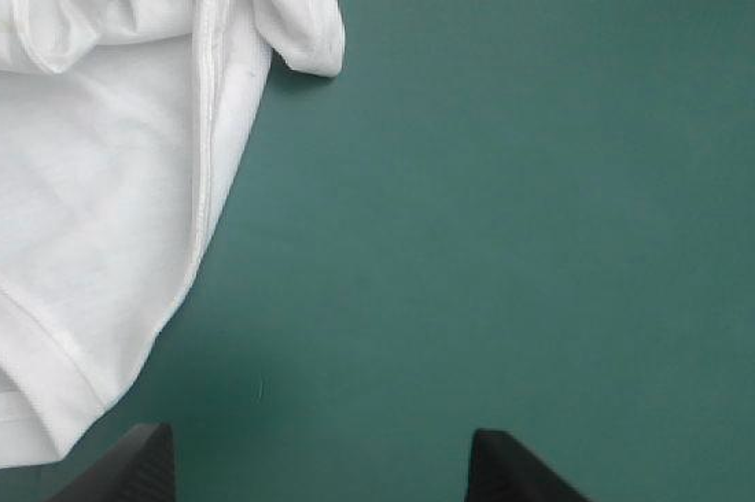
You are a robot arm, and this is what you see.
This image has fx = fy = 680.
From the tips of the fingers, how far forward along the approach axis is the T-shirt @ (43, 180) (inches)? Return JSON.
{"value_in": 5.8}
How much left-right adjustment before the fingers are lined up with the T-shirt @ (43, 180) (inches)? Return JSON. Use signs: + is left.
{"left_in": 4.0}
